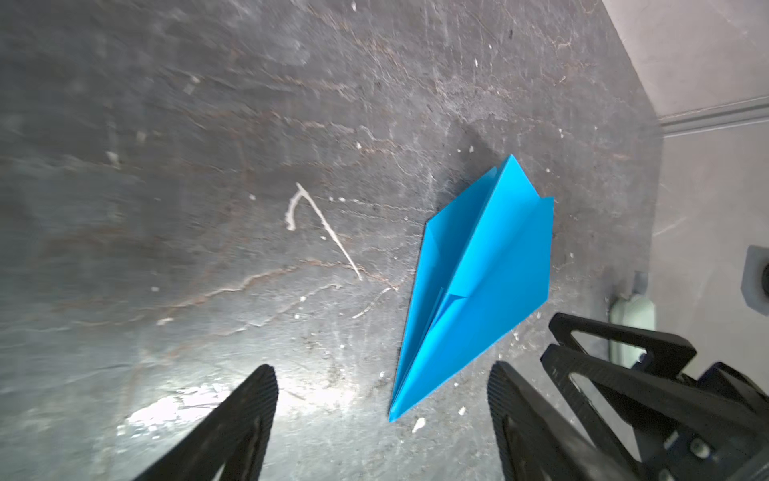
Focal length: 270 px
[request] what is distance of the bright blue paper plane to the camera
Report lengths in cm. Use a full sentence.
[reply] The bright blue paper plane is at a depth of 20.7cm.
[request] how much do we shift the wrist sideways to center the fingers on the bright blue paper plane
Report lengths in cm. Use a full sentence.
[reply] The lateral shift required before the jaws line up with the bright blue paper plane is 7.8cm to the right.
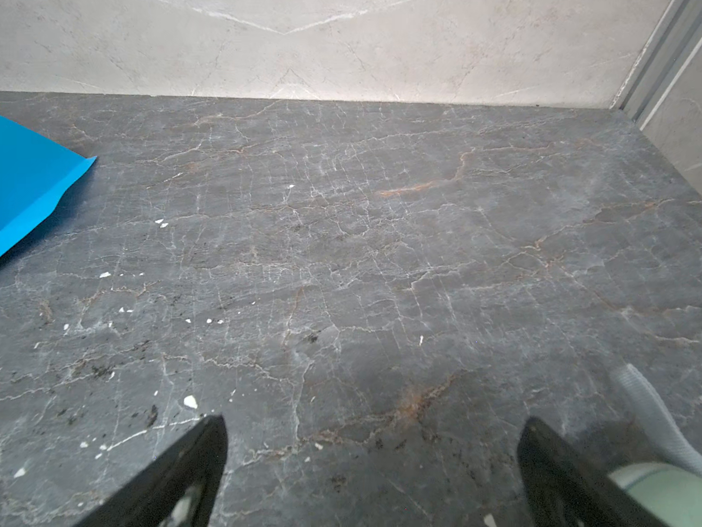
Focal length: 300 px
[request] what is distance of the blue paper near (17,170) to the camera
Report lengths in cm. Use a full sentence.
[reply] The blue paper is at a depth of 25.1cm.
[request] how much do we shift the wrist sideways to center the fingers on the blue paper
Report lengths in cm. Use a full sentence.
[reply] The lateral shift required before the jaws line up with the blue paper is 29.2cm to the left.
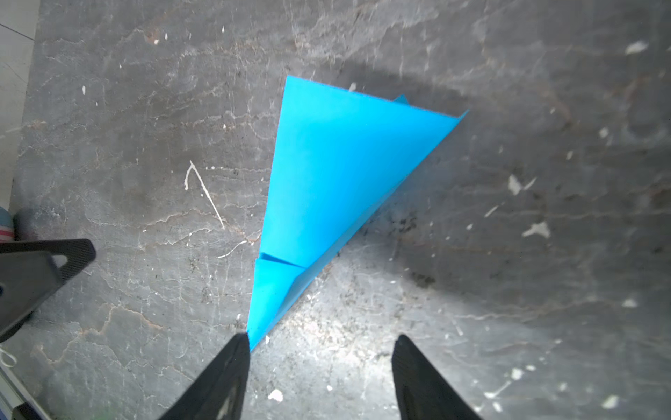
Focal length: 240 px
[request] what is distance of the blue paper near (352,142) to the camera
Report lengths in cm. Use a full sentence.
[reply] The blue paper is at a depth of 12.6cm.
[request] how much do we shift the wrist sideways to center the fingers on the blue paper
Report lengths in cm. Use a full sentence.
[reply] The lateral shift required before the jaws line up with the blue paper is 1.8cm to the right.
